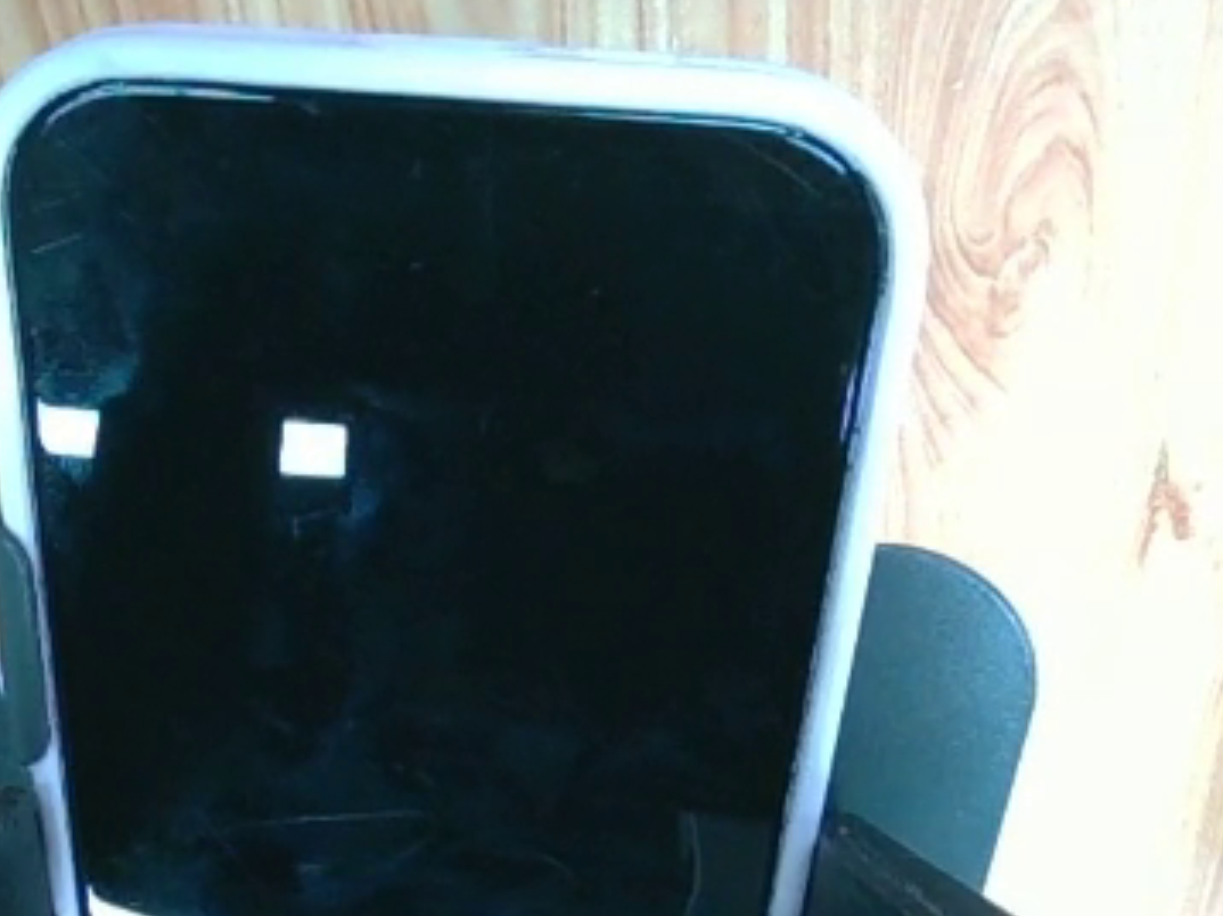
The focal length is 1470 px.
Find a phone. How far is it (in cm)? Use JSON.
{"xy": [449, 305], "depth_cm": 11.3}
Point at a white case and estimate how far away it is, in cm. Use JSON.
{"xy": [288, 59], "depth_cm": 10.7}
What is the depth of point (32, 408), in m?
0.125
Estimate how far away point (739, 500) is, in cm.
11.6
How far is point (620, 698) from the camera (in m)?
0.126
